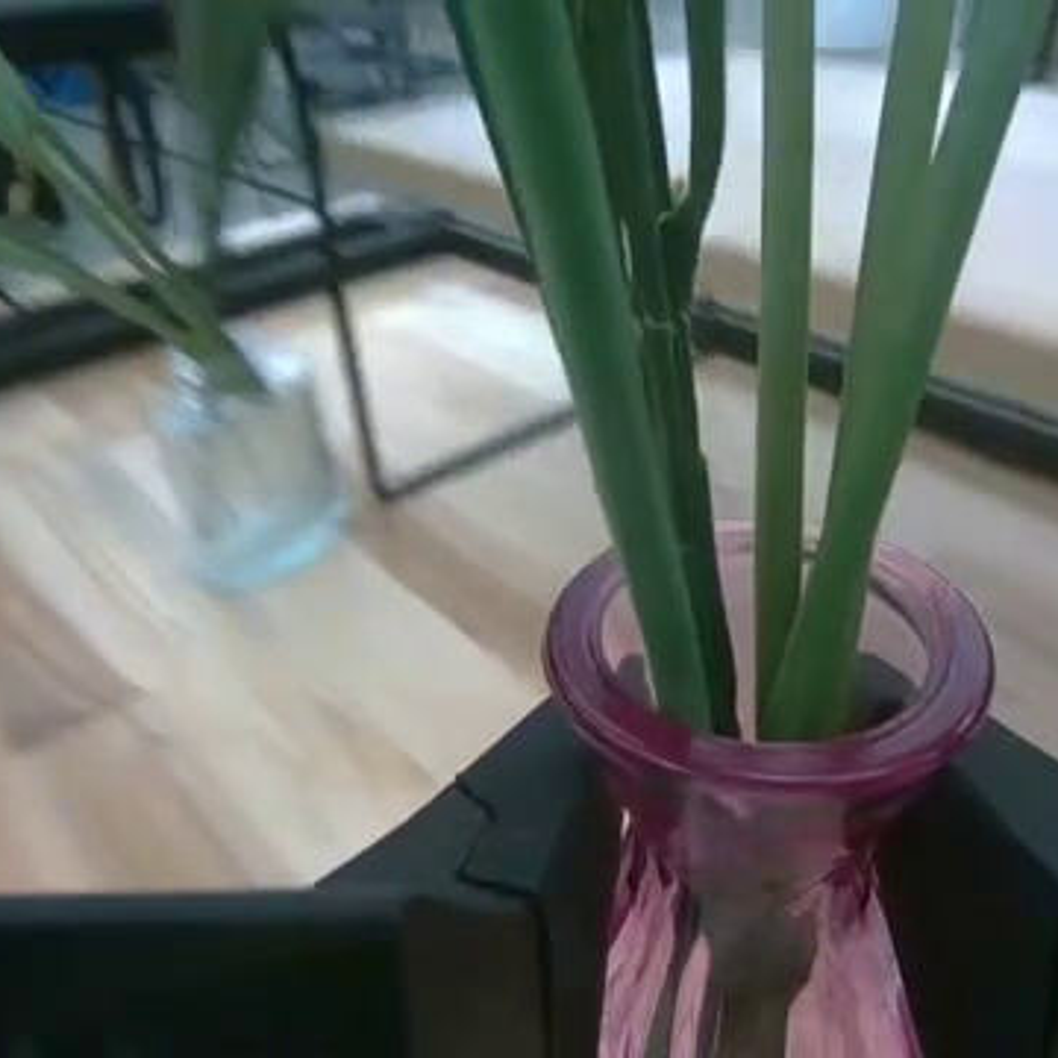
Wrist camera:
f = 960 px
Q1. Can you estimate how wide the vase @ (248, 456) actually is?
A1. About 5.6 cm across.

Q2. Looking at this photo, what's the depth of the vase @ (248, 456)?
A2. It's about 35.0 cm away.

